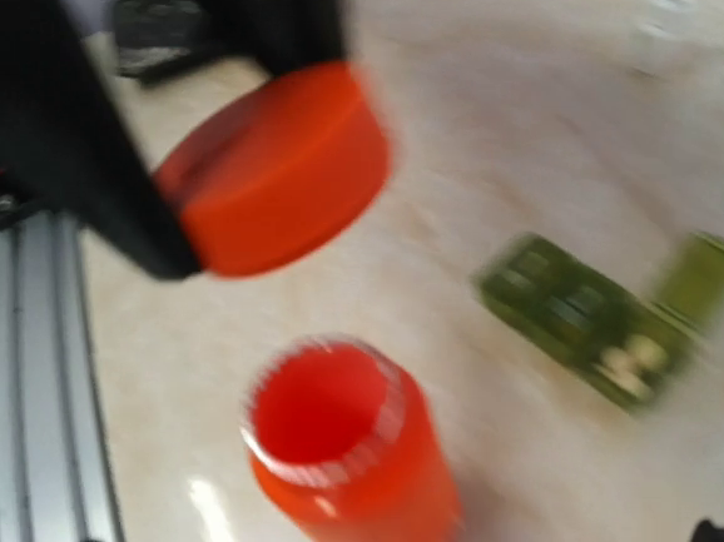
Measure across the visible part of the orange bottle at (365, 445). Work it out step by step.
Real size ≈ 4.9 cm
Edge pixels: (259, 482), (431, 422)
Size in pixels = √((431 − 259)² + (482 − 422)²) = 182 px
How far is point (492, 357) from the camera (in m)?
0.275
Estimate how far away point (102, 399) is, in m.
0.300
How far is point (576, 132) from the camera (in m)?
0.360
